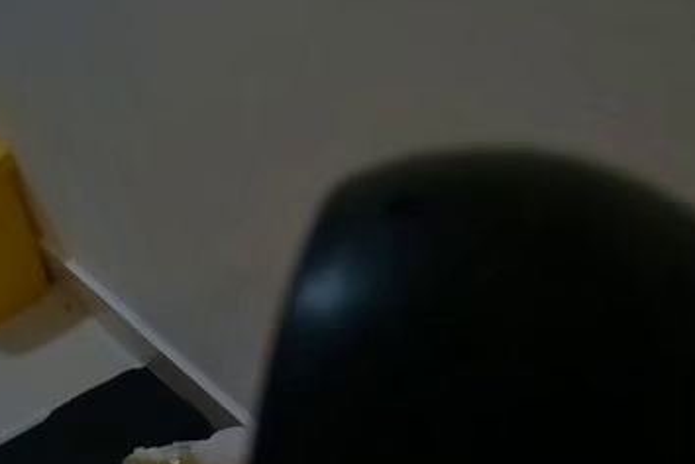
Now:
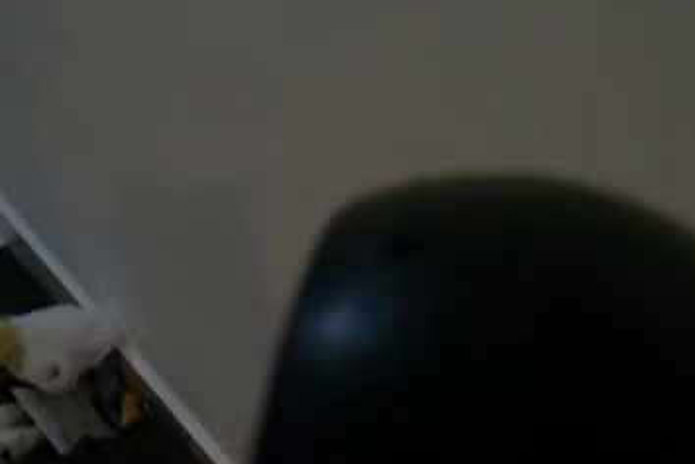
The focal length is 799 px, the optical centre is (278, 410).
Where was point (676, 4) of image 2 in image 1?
out of view
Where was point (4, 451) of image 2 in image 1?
out of view
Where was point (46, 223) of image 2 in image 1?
[201, 345]
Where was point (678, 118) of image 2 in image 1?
out of view
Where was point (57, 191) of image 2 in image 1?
[222, 315]
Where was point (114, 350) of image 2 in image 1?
out of view
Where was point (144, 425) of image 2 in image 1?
out of view
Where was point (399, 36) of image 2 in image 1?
out of view
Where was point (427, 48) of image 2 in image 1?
out of view
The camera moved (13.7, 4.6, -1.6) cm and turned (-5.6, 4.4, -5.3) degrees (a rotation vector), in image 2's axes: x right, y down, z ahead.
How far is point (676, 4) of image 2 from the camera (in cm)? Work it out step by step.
In image 1: out of view, so can't triangulate
Estimated depth: about 26.5 cm
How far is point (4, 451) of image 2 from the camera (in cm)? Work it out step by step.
In image 1: out of view, so can't triangulate
Estimated depth: about 90.9 cm
